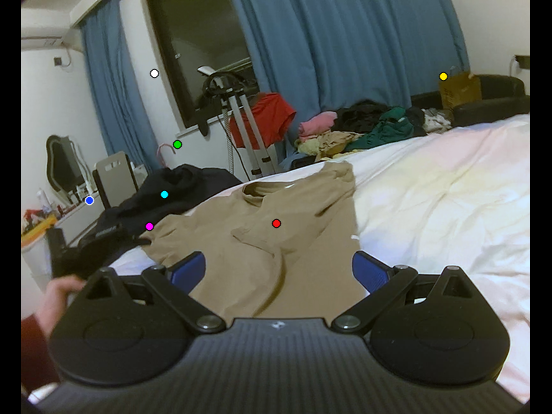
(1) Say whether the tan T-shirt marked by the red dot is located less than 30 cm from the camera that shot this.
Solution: no
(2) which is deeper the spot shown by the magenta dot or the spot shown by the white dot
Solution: the spot shown by the white dot
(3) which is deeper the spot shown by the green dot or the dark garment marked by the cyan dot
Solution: the spot shown by the green dot
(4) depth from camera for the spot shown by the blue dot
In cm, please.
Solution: approximately 114.9 cm
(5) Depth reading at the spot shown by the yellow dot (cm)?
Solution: approximately 126.2 cm
